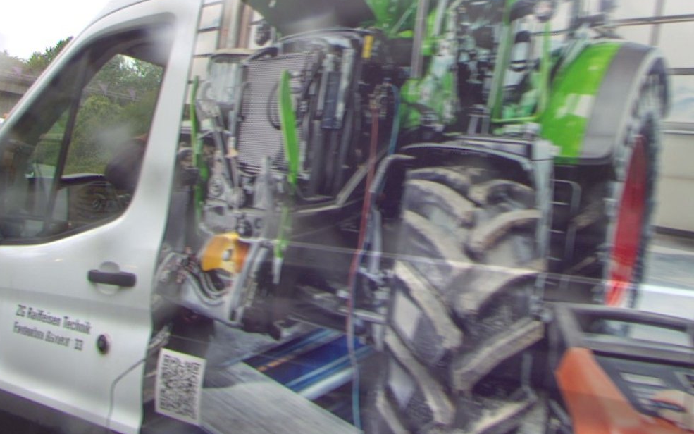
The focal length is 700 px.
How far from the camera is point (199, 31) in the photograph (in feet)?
7.13

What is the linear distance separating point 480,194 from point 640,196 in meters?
0.31

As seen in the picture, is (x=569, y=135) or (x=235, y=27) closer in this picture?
(x=569, y=135)

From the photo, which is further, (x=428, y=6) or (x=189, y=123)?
(x=189, y=123)

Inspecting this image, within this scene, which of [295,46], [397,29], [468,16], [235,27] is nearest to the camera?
[468,16]

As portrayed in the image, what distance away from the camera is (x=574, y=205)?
1336 mm

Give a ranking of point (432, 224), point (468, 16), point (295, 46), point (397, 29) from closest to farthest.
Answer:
1. point (432, 224)
2. point (468, 16)
3. point (397, 29)
4. point (295, 46)

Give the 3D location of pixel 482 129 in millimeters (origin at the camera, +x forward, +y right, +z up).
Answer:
(1427, 281, 174)

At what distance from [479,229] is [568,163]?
1.10ft

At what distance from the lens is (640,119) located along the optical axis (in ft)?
4.66

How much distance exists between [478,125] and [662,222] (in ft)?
1.41

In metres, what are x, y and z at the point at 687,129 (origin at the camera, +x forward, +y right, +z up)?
(1.19, 0.60, 0.15)

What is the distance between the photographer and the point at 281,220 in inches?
69.9

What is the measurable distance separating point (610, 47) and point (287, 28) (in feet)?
3.17

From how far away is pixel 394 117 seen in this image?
155cm

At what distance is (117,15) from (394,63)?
1.19 m

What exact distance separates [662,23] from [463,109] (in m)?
0.41

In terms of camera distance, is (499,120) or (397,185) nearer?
(499,120)

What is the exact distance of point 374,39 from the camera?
1.67 metres

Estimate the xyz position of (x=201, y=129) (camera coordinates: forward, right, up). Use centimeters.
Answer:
(213, -44, 25)

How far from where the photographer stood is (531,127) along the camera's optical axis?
4.65 feet

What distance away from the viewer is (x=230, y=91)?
2.08m

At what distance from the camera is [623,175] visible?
134cm
